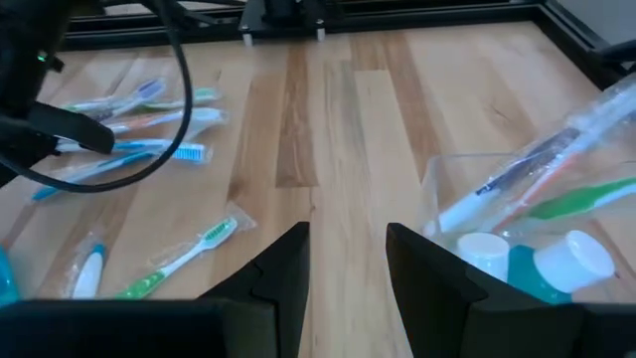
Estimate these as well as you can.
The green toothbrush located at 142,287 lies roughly 198 millimeters from the fingertips.
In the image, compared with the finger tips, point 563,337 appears lower.
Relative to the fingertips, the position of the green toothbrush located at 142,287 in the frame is lower.
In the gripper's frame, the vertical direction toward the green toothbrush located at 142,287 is down.
